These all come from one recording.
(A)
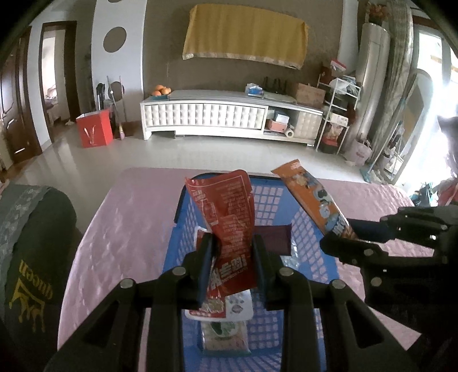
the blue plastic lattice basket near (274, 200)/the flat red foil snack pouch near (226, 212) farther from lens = the blue plastic lattice basket
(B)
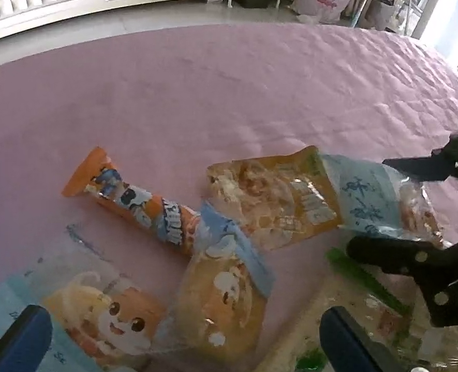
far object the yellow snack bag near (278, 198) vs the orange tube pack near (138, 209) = the yellow snack bag
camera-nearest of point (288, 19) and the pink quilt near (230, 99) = the pink quilt near (230, 99)
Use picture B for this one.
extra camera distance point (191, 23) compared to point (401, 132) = 37.8 inches
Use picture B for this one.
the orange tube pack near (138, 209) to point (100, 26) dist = 51.5 inches
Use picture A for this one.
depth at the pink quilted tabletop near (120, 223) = 12.0 inches
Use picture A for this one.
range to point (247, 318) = 6.5 inches
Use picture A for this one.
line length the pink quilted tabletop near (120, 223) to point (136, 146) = 51.5 inches
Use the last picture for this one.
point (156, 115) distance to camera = 9.6 inches
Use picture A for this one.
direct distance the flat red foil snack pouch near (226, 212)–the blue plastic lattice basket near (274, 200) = 6.5 inches
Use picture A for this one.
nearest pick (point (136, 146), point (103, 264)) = point (103, 264)
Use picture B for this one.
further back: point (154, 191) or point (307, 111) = point (307, 111)
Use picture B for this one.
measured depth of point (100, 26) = 45.7 inches
